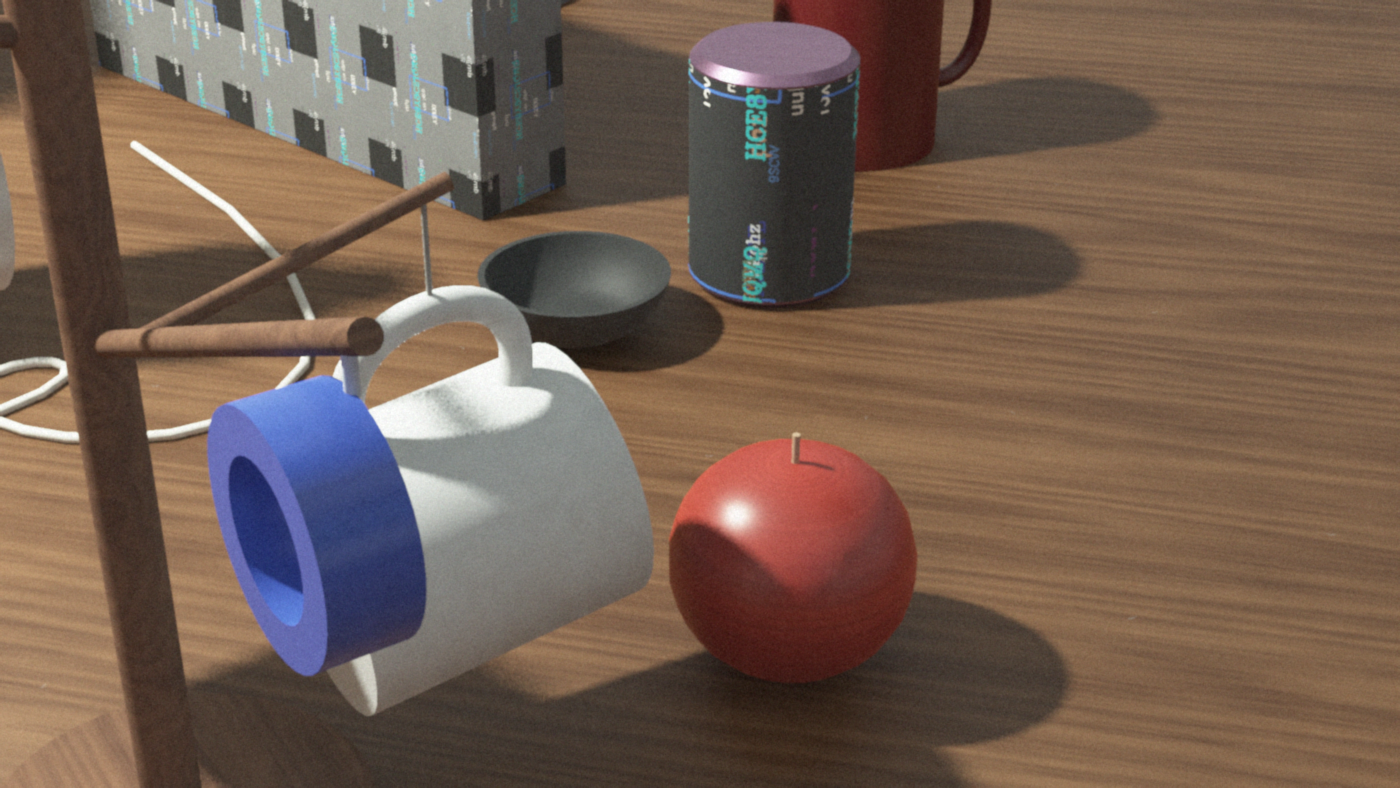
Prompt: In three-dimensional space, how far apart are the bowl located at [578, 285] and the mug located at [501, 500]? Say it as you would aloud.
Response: three hundred forty-four millimetres

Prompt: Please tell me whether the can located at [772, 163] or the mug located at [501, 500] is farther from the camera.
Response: the can

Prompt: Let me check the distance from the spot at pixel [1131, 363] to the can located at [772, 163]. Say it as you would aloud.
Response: one hundred seventy-five millimetres

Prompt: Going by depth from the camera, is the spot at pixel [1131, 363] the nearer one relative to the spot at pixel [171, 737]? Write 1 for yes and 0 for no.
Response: 0

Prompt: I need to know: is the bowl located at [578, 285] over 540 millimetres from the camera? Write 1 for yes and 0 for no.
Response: 1

